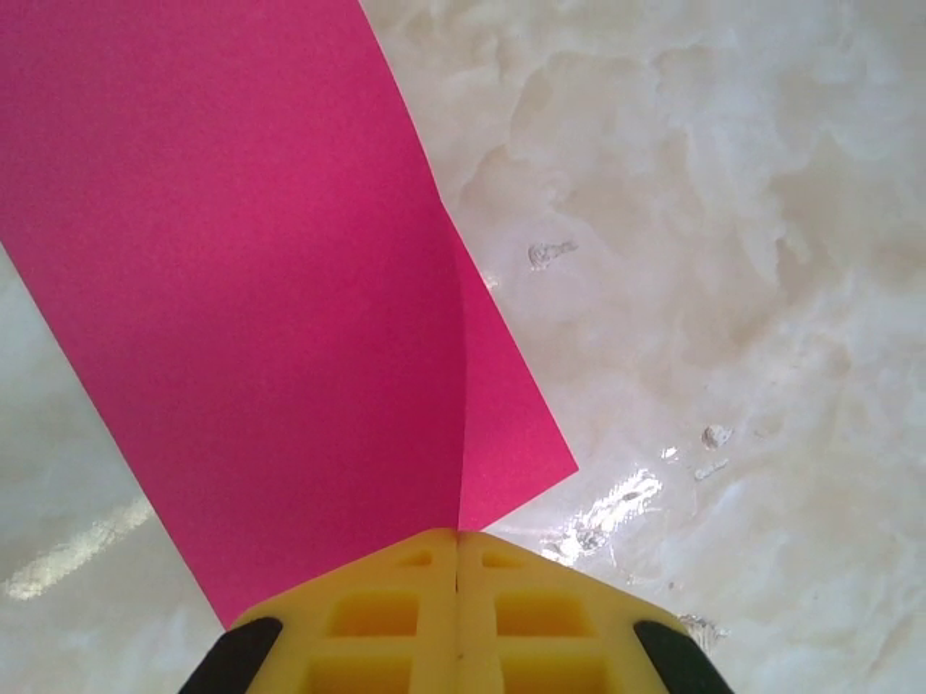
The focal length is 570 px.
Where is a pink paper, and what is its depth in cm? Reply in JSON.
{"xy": [229, 237], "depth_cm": 13.7}
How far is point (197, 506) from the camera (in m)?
0.135
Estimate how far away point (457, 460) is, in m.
0.148
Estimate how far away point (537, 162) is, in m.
0.154
